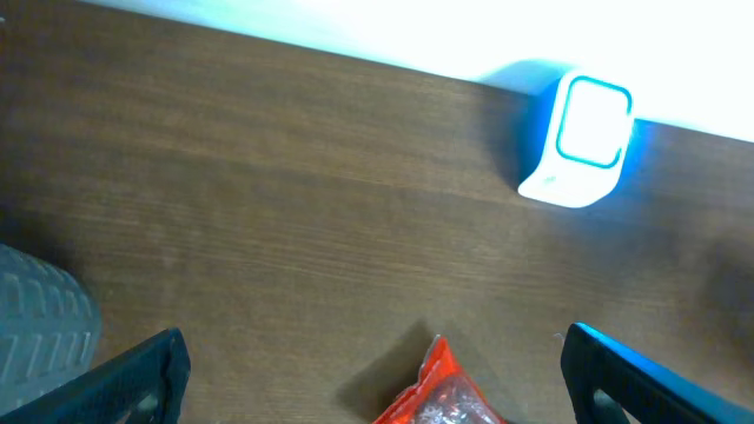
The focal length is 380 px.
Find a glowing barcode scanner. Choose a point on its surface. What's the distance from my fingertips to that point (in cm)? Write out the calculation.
Where the fingertips would meet: at (375, 348), depth ≈ 9.5 cm
Glowing barcode scanner: at (574, 177), depth ≈ 38.6 cm
Forward = object depth − fingertip depth = 38.6 − 9.5 = 29.1 cm
Right of the fingertips ≈ 19.9 cm
Down from the fingertips ≈ -7.0 cm
Straight-line distance = √(forward² + right² + down²) = √(29.1² + 19.9² + (-7.0)²) = 35.9 cm
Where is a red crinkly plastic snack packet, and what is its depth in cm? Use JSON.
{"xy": [443, 401], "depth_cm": 32.9}
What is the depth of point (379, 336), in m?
0.365
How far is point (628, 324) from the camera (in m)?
0.417
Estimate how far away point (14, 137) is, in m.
0.352
